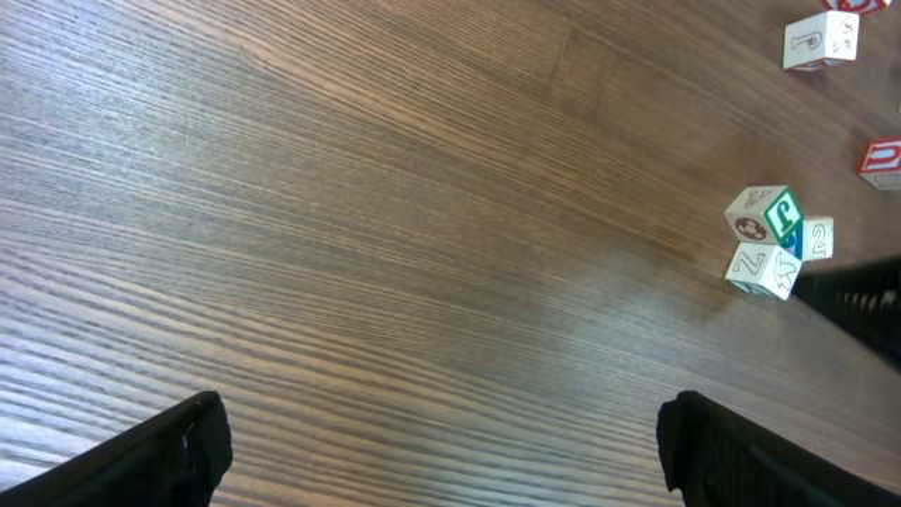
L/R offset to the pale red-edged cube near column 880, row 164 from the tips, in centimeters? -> 33.8 centimeters right, approximately.
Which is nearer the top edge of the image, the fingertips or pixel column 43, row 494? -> The fingertips are nearer the top of the image than pixel column 43, row 494.
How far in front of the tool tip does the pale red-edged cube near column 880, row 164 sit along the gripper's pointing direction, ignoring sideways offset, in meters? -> About 0.281 meters along the axis.
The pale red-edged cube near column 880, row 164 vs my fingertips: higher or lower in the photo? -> In the photo, the pale red-edged cube near column 880, row 164 appears higher than the fingertips.
